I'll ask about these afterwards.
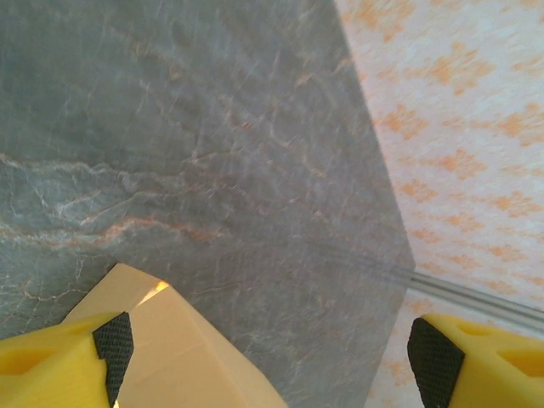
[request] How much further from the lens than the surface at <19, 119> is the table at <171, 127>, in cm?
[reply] 5.8
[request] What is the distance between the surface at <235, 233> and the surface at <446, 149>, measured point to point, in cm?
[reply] 30.2
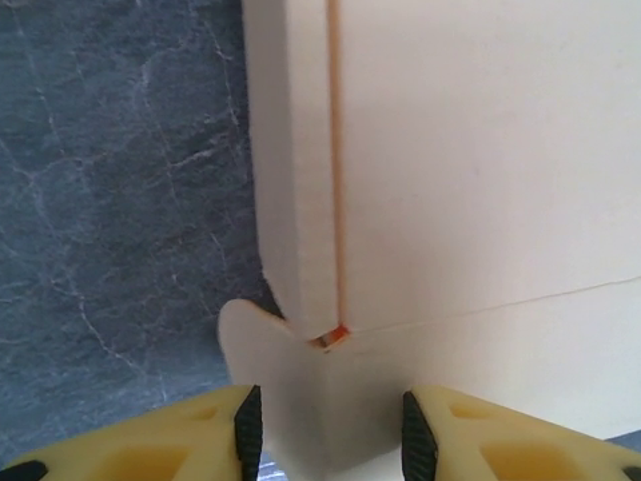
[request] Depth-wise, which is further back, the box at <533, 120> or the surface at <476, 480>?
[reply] box at <533, 120>
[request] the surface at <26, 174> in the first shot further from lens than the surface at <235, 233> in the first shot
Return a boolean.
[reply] false
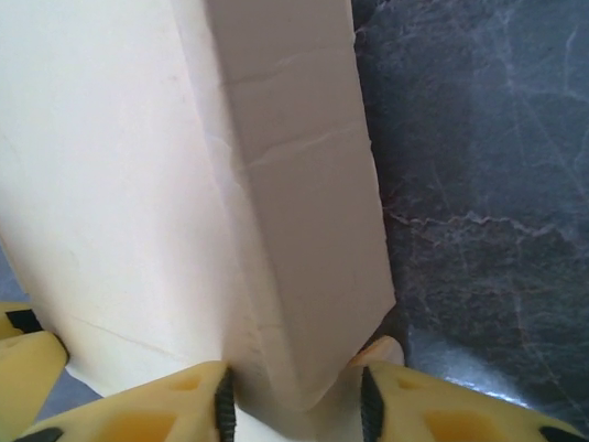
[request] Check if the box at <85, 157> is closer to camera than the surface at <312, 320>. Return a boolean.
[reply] false
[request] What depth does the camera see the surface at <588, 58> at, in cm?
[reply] 7.3
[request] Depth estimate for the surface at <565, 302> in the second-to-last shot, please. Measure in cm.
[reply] 10.0
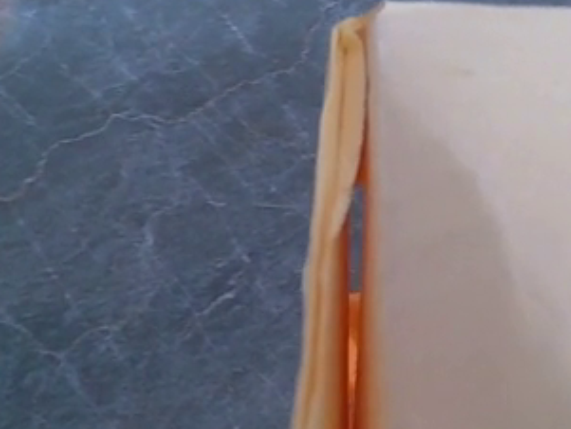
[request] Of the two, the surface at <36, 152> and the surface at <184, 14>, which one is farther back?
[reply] surface at <184, 14>
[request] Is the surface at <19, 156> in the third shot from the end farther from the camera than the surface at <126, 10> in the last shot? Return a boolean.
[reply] false
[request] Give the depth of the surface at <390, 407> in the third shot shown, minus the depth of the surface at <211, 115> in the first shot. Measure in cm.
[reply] -15.6
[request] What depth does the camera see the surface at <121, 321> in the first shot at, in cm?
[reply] 8.8
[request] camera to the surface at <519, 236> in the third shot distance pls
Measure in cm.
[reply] 8.6
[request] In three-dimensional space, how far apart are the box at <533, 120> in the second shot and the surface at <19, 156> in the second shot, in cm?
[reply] 9.7
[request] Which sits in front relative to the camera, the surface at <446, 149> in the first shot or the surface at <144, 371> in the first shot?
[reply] surface at <144, 371> in the first shot
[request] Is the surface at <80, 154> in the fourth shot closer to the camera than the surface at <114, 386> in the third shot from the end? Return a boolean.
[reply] false
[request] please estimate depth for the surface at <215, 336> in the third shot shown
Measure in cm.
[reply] 9.0
